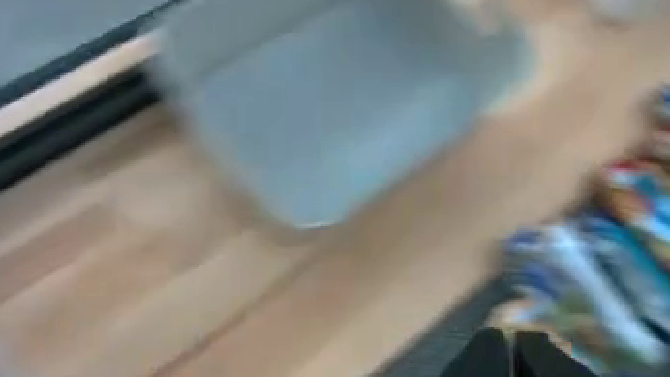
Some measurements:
Operator: Tell me how far into the scene the spot at pixel (148, 374) sits, measured from the camera.
Robot: The camera's distance to the spot at pixel (148, 374) comes out to 0.375 metres.
Operator: Guess how far the spot at pixel (457, 232) is from the lens.
Robot: Judging by eye, the spot at pixel (457, 232) is 0.427 metres from the camera.
Operator: So how far is the spot at pixel (20, 304) from the spot at pixel (605, 62)?
Robot: The straight-line distance between the spot at pixel (20, 304) and the spot at pixel (605, 62) is 0.437 metres.
Operator: Say how far the spot at pixel (45, 285) is from the spot at pixel (148, 374).
Robot: The distance of the spot at pixel (45, 285) from the spot at pixel (148, 374) is about 0.075 metres.
Operator: quick q: the spot at pixel (291, 352) farther from cam than the spot at pixel (605, 62)? Yes or no?
Robot: No
